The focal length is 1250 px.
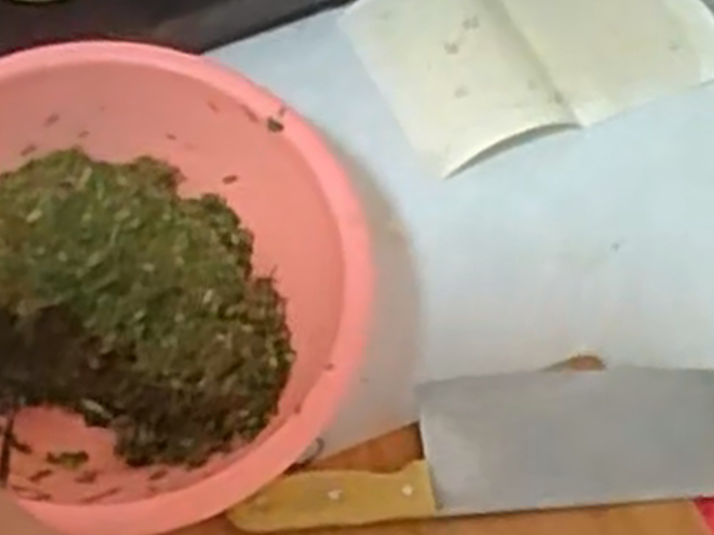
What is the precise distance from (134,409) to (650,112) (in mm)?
396

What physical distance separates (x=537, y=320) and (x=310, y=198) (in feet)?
0.551

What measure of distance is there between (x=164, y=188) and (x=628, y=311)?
0.958 ft

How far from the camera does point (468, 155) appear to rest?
83.8cm

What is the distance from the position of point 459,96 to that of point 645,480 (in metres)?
0.269

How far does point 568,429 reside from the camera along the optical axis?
28.25 inches

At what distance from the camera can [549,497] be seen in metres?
0.704

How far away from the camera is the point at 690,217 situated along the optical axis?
83.7 centimetres

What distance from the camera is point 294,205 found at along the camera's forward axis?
74.5cm

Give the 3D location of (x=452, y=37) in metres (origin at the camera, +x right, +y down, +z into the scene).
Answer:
(0.058, -0.148, 0.854)

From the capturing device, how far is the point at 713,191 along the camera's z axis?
84.8 centimetres

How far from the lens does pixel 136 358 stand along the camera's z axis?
27.09 inches

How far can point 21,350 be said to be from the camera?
28.29 inches

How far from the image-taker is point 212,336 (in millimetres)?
708

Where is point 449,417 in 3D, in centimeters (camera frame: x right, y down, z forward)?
(4.9, 8.4, 70.8)

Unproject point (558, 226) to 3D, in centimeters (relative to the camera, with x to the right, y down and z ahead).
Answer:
(12.3, -2.4, 83.0)
